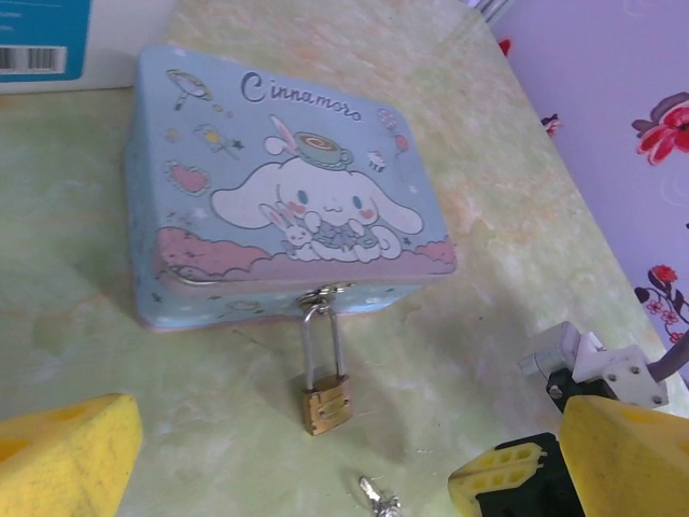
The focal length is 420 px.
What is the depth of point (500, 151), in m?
0.533
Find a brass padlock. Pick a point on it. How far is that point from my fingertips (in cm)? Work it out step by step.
Where the fingertips would meet: at (349, 390), depth ≈ 9.5 cm
Brass padlock: at (326, 395), depth ≈ 23.5 cm
Ahead = object depth - fingertip depth = 23.5 - 9.5 = 14.0 cm
Right of the fingertips ≈ -1.1 cm
Down from the fingertips ≈ 4.7 cm
Distance = √(ahead² + right² + down²) = √(14.0² + (-1.1)² + 4.7²) = 14.8 cm
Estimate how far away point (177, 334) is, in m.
0.226
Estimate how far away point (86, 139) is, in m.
0.244
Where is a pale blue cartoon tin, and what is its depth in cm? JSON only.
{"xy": [278, 187], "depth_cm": 21.0}
